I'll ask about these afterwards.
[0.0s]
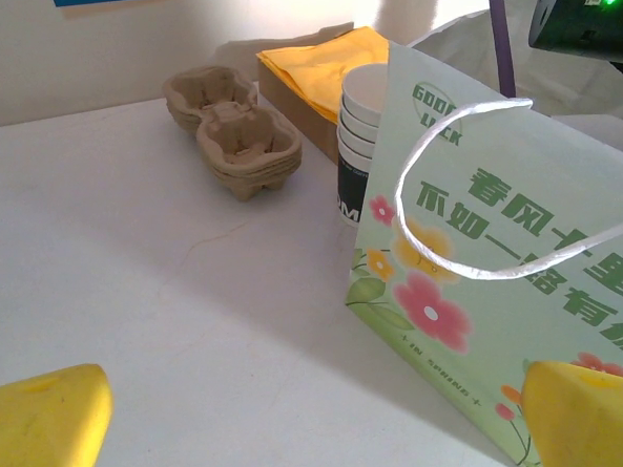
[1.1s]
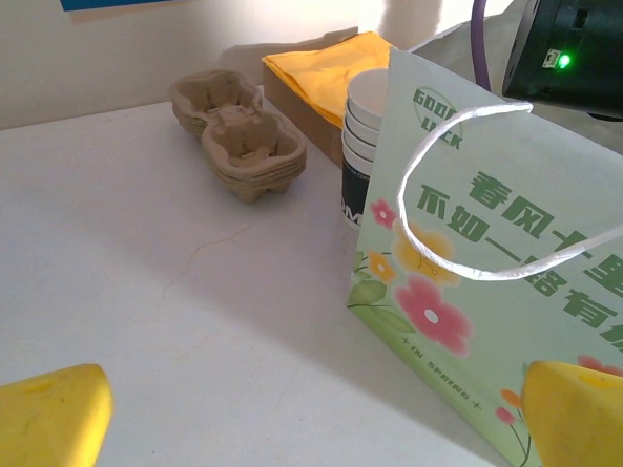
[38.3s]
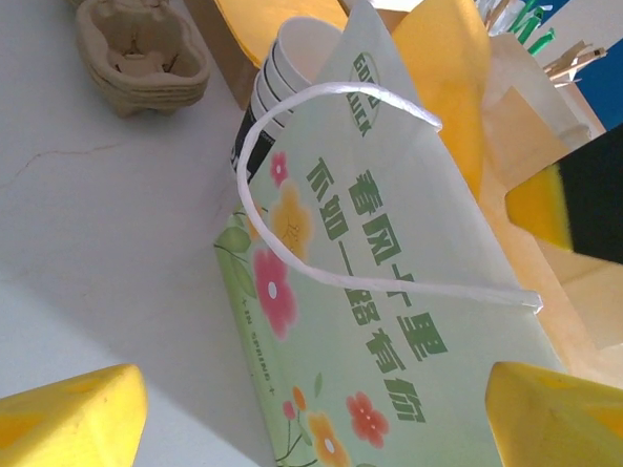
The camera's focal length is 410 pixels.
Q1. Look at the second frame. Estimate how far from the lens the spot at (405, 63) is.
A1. 0.210m

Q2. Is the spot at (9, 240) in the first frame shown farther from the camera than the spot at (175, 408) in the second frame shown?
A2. yep

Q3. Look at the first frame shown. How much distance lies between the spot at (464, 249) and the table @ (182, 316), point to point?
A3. 0.267m

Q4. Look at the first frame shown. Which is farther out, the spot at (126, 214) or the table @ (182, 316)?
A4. the spot at (126, 214)

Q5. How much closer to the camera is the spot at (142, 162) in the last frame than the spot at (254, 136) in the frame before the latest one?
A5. 0.113m

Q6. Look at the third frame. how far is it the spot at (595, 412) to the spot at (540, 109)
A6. 0.208m

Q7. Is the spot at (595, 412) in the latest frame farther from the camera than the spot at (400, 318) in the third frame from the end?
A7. nope

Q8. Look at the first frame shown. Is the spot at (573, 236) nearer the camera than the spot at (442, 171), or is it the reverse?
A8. the spot at (573, 236)

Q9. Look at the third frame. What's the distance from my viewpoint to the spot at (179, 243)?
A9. 0.367m

